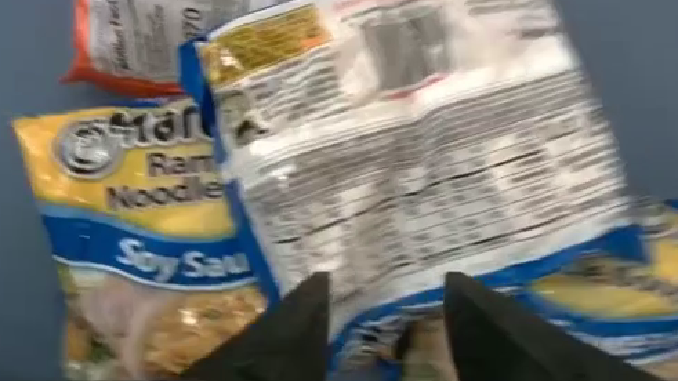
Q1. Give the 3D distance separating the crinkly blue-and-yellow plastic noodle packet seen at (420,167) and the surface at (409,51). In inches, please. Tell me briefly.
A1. My estimate is 1.4 inches.

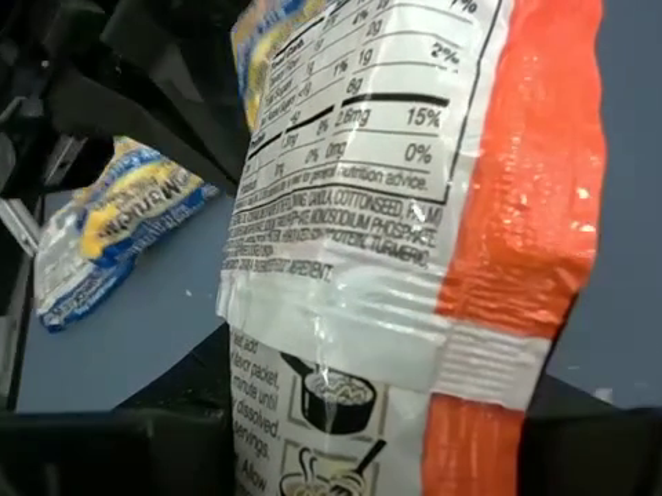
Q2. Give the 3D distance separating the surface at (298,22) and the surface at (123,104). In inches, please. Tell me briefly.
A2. My estimate is 6.4 inches.

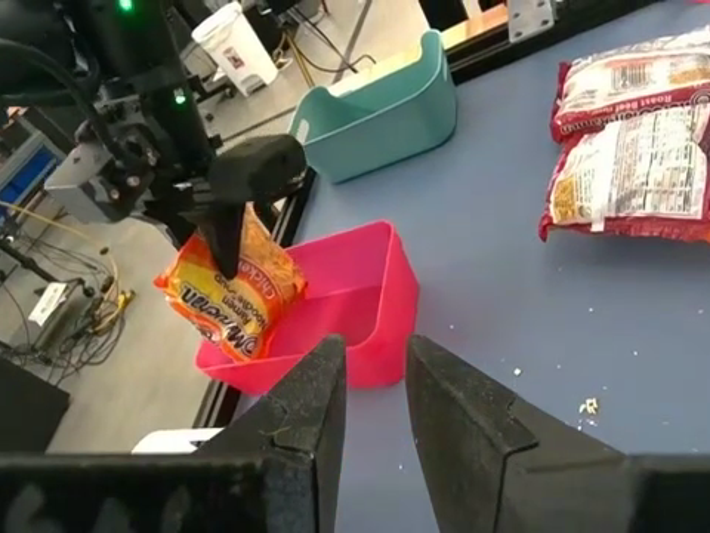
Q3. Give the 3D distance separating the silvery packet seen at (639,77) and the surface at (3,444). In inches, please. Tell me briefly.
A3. My estimate is 98.1 inches.

